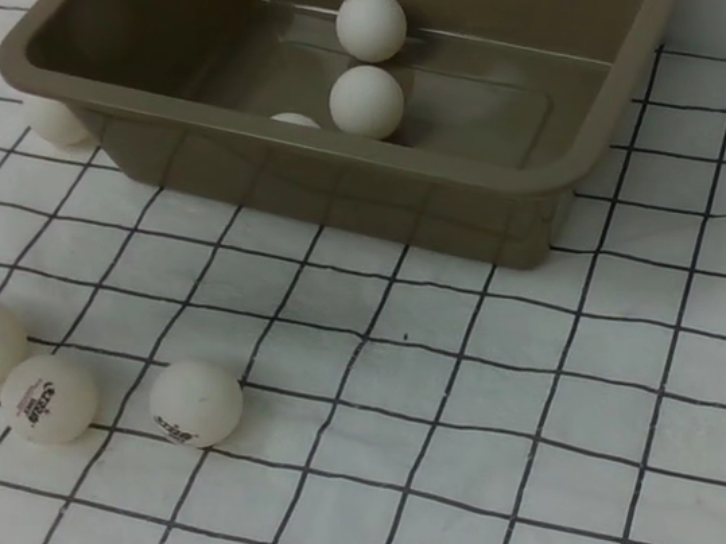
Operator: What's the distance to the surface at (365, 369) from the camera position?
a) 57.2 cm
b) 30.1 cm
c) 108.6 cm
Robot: a) 57.2 cm
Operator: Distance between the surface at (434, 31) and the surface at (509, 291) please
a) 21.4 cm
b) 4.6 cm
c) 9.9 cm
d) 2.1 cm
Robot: a) 21.4 cm
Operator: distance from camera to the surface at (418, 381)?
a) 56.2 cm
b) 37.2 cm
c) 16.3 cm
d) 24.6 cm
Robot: a) 56.2 cm
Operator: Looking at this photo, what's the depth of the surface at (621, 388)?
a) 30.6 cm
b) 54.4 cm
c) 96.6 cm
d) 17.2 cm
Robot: b) 54.4 cm
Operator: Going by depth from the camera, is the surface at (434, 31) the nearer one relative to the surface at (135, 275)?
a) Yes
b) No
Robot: b) No
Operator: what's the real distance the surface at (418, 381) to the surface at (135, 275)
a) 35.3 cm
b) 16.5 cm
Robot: b) 16.5 cm
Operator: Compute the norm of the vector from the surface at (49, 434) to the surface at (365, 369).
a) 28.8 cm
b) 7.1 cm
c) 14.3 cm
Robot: c) 14.3 cm
